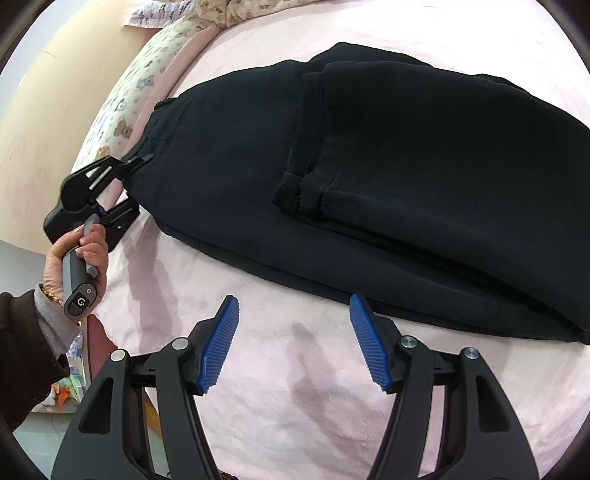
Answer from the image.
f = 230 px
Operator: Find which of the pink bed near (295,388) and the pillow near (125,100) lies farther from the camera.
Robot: pillow
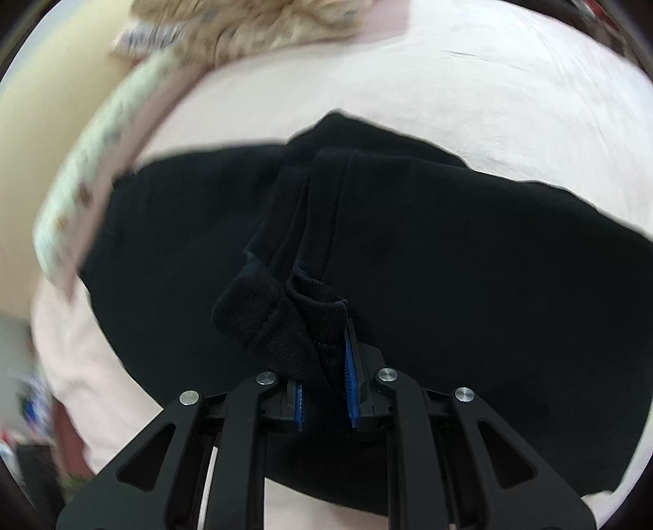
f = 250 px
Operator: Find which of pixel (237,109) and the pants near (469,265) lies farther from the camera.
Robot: pixel (237,109)
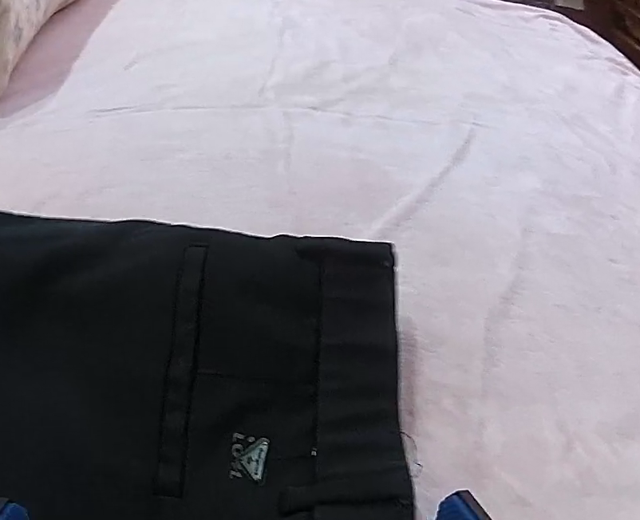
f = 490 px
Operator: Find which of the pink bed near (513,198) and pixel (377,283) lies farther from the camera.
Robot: pink bed near (513,198)
